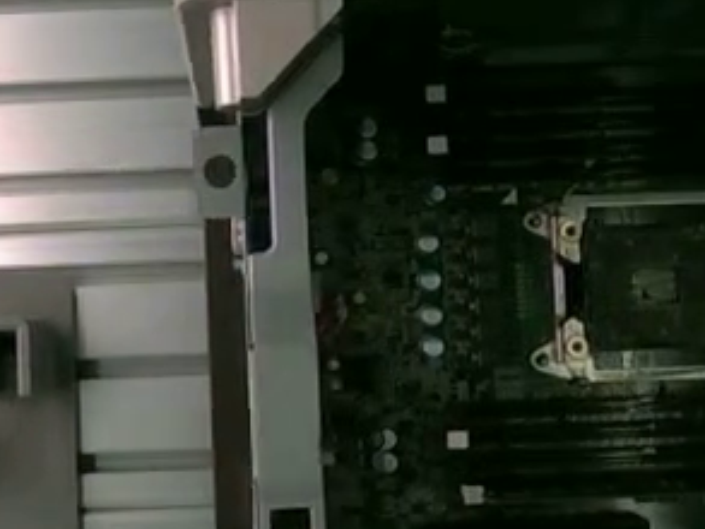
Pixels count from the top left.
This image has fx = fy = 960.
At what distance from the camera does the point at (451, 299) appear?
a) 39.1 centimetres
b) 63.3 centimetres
a
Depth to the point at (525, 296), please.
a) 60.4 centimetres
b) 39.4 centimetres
b
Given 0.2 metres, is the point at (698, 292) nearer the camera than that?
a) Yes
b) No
b
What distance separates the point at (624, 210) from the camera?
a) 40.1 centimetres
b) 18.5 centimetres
a
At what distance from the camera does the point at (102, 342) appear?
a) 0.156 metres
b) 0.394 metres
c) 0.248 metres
b
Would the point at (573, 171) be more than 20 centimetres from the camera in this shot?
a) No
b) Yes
b
